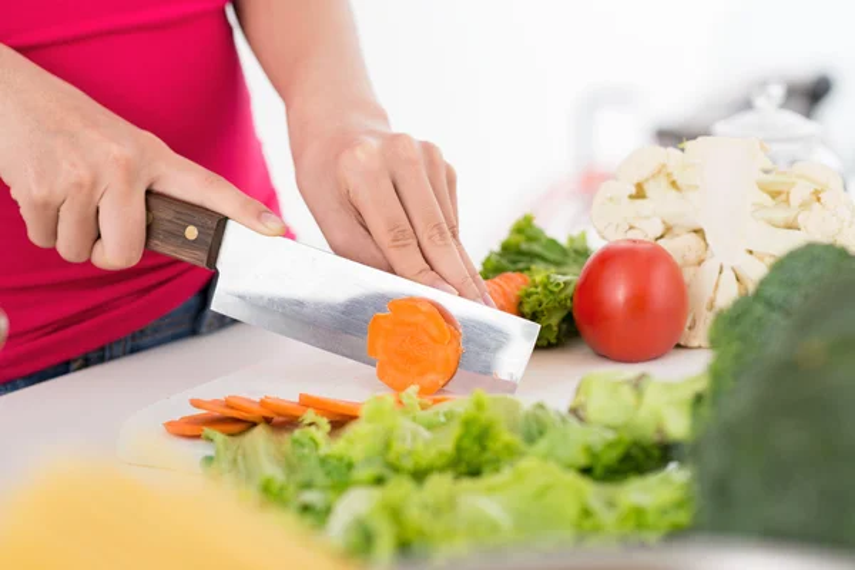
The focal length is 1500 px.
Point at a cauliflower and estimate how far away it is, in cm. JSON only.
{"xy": [723, 217], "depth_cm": 93.0}
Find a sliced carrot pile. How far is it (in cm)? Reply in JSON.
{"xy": [270, 413], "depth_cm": 79.4}
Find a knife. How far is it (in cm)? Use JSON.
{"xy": [328, 295], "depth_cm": 87.2}
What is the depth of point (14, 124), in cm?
79.9
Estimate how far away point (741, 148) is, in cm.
92.9
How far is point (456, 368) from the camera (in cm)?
84.9
